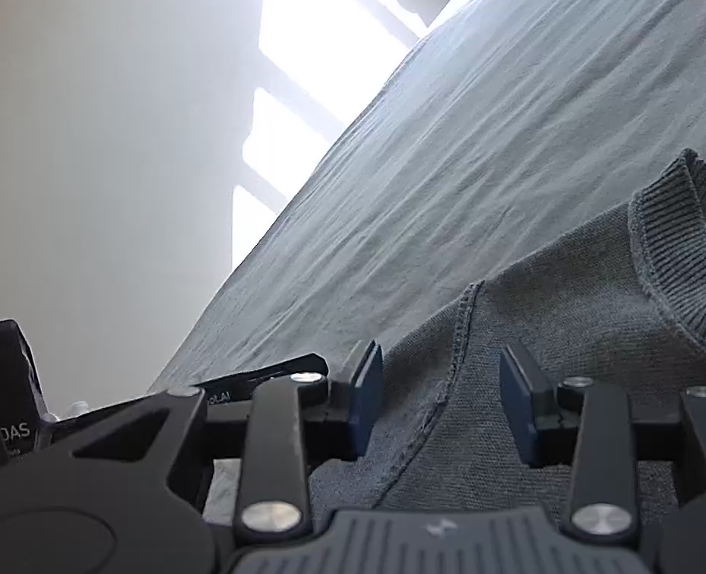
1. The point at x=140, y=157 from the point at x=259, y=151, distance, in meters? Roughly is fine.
0.4 m.
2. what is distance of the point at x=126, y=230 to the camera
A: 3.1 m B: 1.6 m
B: 1.6 m
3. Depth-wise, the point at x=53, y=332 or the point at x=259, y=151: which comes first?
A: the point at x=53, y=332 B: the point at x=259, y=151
A: the point at x=53, y=332
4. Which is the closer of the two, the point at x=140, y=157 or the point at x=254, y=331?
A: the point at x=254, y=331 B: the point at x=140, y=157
A: the point at x=254, y=331
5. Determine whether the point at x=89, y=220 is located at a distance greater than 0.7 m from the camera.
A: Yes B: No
A: Yes
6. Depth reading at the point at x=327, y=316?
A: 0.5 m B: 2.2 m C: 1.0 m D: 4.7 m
A: 0.5 m
